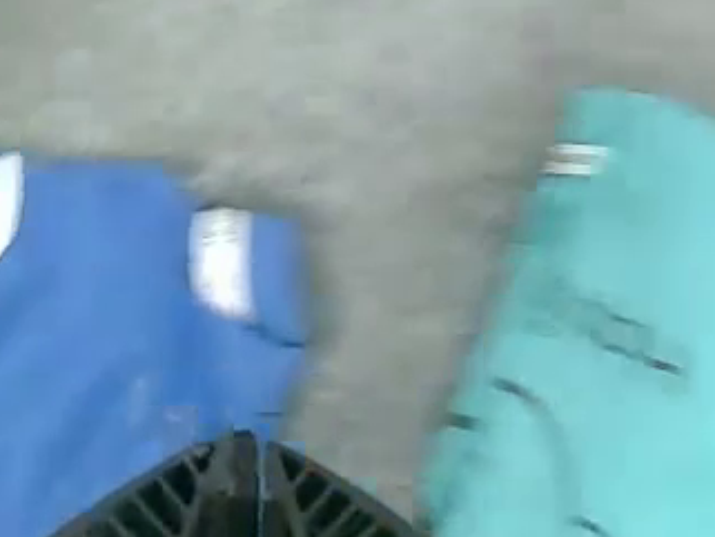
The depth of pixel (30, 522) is 29.2cm.
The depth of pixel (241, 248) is 29.0cm.
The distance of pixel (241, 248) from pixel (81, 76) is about 7.8cm.
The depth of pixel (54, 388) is 30.0cm.
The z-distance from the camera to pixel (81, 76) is 31.2cm.
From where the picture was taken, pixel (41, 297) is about 29.6cm away.
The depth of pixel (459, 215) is 33.3cm.
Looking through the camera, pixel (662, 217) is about 31.7cm away.
